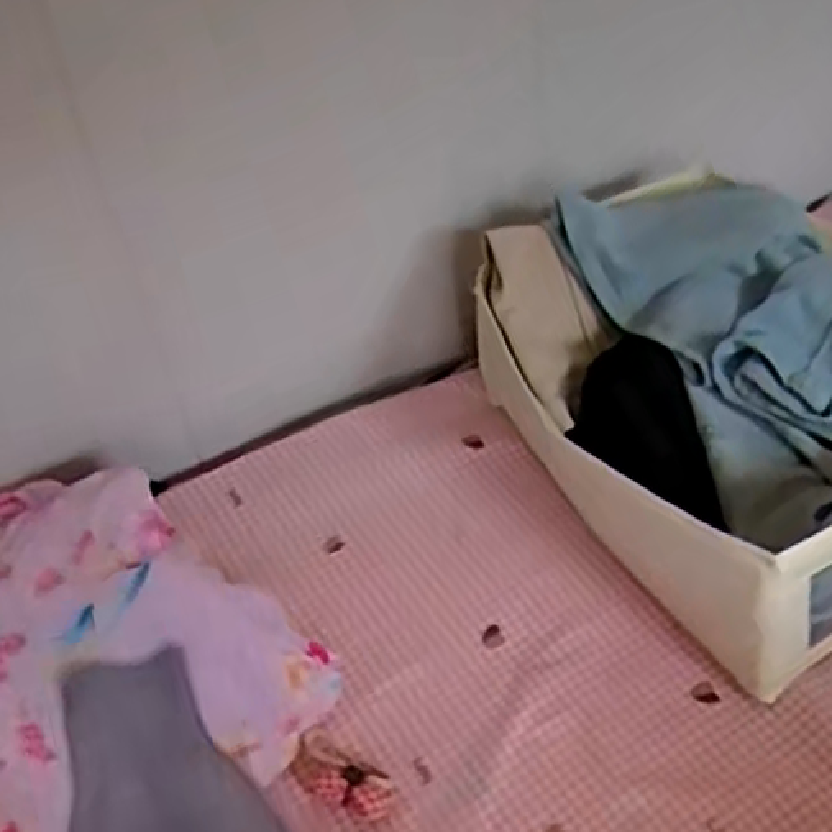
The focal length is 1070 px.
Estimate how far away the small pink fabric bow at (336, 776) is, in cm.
73.3
